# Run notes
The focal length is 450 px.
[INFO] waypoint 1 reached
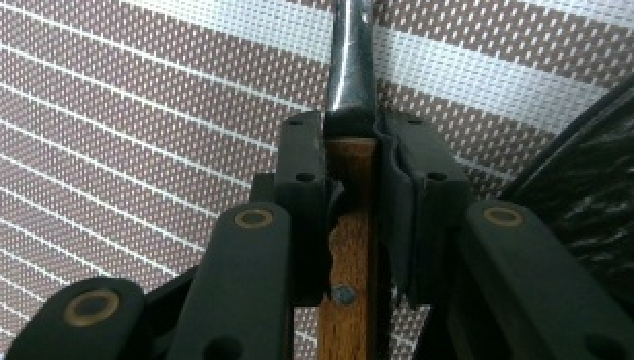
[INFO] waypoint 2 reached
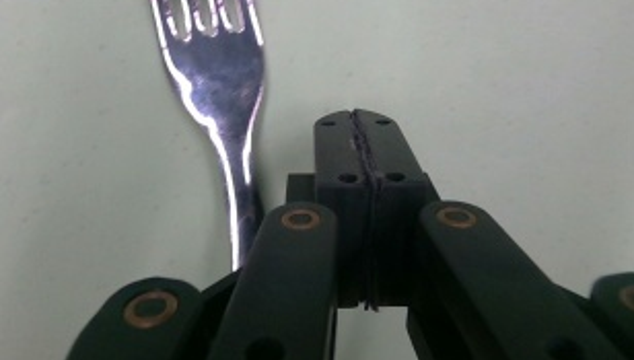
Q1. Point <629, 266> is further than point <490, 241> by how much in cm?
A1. Approx. 6.0 centimeters

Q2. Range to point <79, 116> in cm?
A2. Approx. 10.5 centimeters

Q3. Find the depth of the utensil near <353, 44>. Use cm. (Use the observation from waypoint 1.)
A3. Approx. 9.0 centimeters

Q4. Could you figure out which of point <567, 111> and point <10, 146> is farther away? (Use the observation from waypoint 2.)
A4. Point <567, 111>

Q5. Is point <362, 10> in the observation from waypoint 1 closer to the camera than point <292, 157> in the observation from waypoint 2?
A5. Yes

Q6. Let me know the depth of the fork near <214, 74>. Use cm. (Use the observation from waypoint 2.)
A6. Approx. 11.0 centimeters

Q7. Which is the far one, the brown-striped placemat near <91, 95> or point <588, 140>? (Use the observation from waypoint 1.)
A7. The brown-striped placemat near <91, 95>

